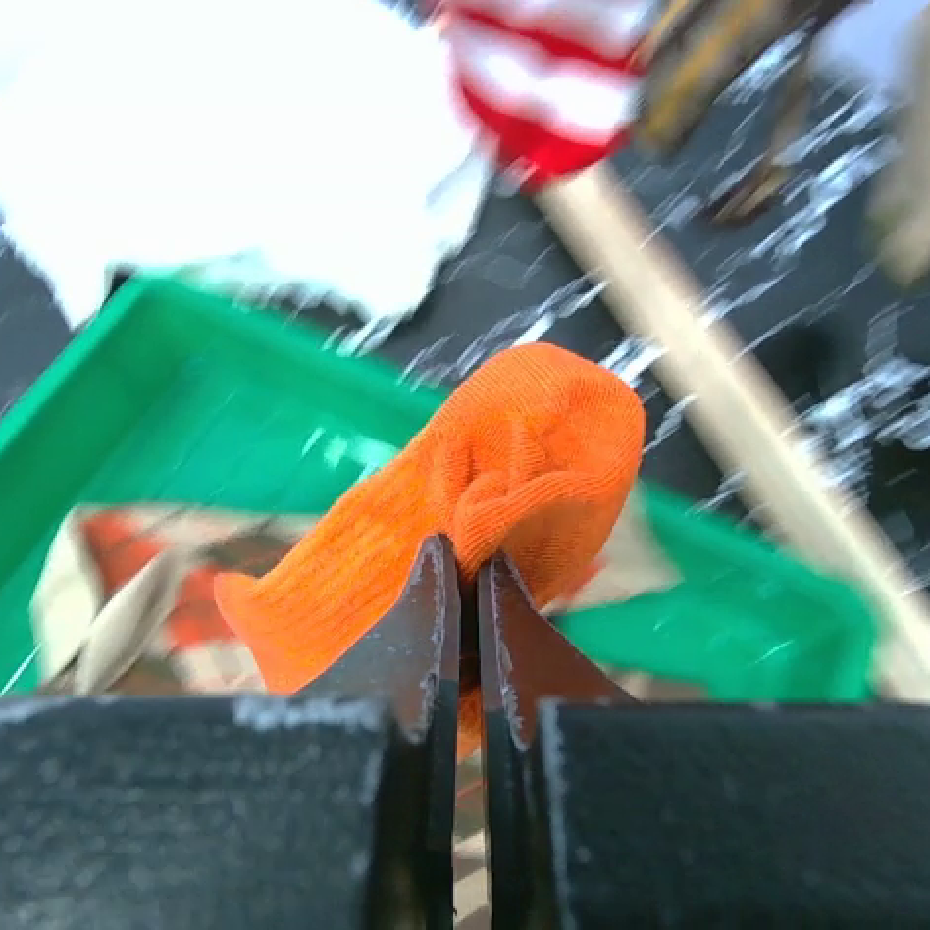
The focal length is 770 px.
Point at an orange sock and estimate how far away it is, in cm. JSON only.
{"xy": [522, 467], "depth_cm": 13.3}
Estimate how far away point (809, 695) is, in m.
0.318
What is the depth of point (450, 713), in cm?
7.4
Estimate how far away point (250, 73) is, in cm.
39.9
